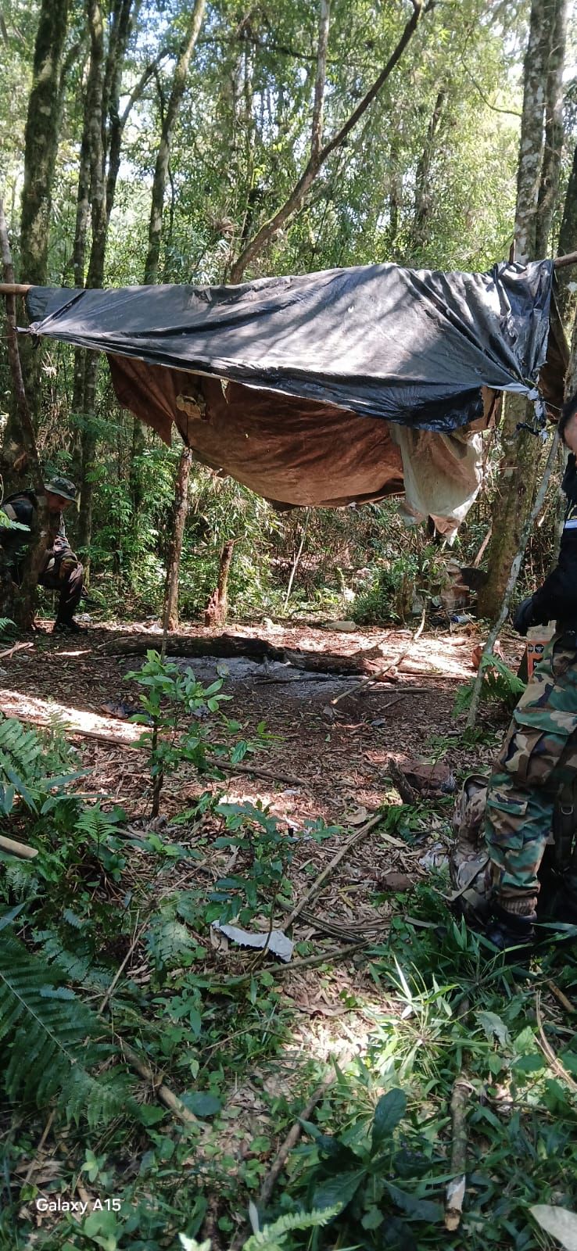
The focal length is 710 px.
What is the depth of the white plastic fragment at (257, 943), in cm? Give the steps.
Endpoints: (212, 923), (293, 950)
Actual size ≈ 23.5 cm
Size in pixels = √((293 − 212)² + (950 − 923)²) = 85 px
Distance = focal length × actual size / size in pixels = 710 × 23.5 / 85 = 196.3 cm
